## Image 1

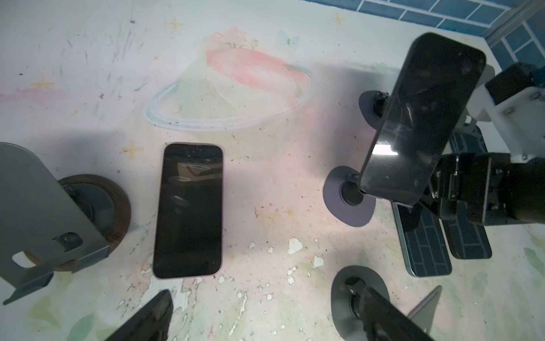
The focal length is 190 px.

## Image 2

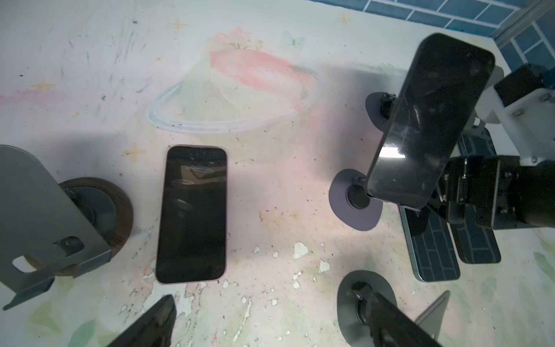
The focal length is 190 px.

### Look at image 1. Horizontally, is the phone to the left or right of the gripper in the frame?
left

